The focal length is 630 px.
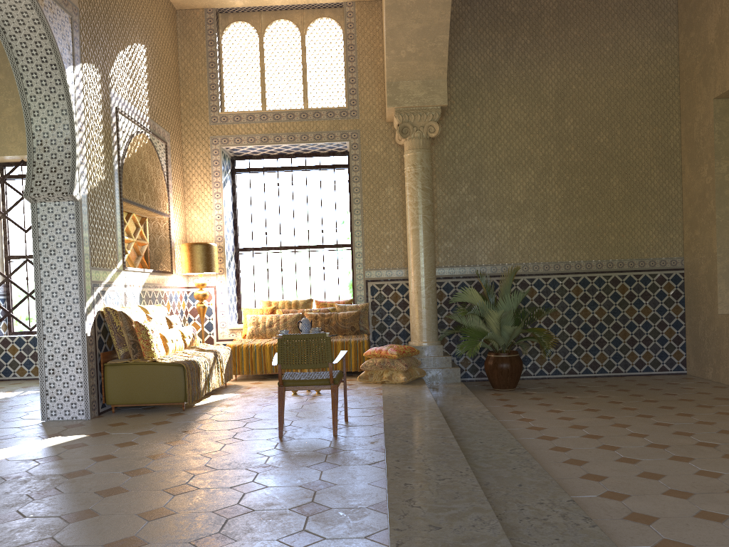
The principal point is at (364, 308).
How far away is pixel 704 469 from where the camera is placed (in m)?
6.75

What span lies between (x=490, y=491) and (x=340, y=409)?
11.9ft

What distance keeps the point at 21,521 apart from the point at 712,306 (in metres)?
12.4

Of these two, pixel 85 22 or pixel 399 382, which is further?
pixel 399 382

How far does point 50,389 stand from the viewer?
8.95m

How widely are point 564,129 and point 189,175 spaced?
8.23 meters

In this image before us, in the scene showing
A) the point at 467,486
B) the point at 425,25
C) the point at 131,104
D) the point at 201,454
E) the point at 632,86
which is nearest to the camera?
the point at 467,486

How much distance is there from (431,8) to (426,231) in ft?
13.5

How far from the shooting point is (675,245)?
1365cm

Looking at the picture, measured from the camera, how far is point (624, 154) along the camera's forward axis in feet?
44.7

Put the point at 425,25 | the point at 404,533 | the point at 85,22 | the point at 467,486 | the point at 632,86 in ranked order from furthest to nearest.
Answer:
1. the point at 632,86
2. the point at 425,25
3. the point at 85,22
4. the point at 467,486
5. the point at 404,533

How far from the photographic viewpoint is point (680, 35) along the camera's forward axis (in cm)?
1346

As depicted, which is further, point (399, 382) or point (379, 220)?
point (379, 220)

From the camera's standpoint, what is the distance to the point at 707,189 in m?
12.6

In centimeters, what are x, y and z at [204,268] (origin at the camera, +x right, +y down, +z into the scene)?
(-324, -82, 1278)

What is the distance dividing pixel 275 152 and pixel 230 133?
1.15 m

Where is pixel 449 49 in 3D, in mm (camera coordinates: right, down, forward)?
(1843, -5612, 13652)

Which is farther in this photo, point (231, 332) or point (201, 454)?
point (231, 332)

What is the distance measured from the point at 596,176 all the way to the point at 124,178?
31.4 feet

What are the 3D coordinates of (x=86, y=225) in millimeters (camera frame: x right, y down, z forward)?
(-4015, -1203, 9104)

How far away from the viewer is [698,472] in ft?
21.8

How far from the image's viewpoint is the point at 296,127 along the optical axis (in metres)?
13.8

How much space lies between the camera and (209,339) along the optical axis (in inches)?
548
